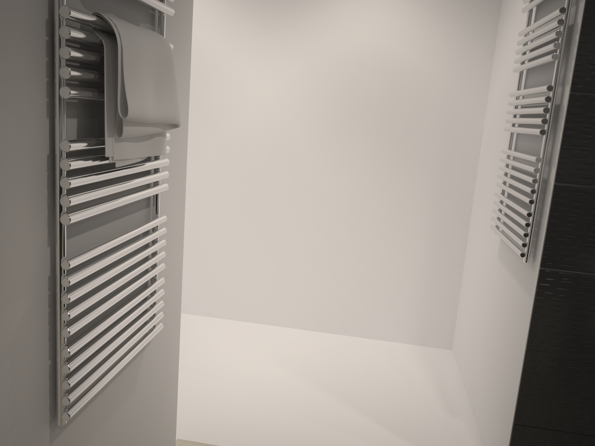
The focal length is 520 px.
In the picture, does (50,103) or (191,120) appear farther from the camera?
(191,120)

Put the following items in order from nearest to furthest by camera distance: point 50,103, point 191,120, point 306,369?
point 50,103
point 306,369
point 191,120

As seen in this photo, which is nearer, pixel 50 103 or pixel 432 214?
pixel 50 103

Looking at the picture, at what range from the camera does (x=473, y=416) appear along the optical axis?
91.4 inches

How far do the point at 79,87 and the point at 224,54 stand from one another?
6.44 feet

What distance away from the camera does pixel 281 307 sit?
310cm

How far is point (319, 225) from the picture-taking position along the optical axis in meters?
2.98

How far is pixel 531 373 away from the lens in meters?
1.73

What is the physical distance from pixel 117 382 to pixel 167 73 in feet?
2.61

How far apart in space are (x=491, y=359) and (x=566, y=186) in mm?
868

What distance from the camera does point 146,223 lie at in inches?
52.5

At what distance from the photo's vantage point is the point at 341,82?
9.27 ft

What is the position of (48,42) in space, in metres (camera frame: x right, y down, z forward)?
(-0.45, -0.29, 0.92)

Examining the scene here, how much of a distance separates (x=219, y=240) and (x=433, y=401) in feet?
4.83

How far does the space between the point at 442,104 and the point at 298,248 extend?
44.7 inches

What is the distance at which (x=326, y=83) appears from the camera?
9.31ft

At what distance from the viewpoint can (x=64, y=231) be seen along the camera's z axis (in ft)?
3.24

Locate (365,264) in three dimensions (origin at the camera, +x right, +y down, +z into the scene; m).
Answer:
(0.39, 0.34, 2.98)

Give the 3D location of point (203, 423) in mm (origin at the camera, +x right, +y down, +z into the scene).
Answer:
(-389, 894, 2121)

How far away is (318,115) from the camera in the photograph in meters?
2.88

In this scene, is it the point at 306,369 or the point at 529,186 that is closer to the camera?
the point at 529,186

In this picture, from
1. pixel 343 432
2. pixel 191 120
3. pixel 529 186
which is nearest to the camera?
pixel 529 186

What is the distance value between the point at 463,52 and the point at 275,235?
1.44 m
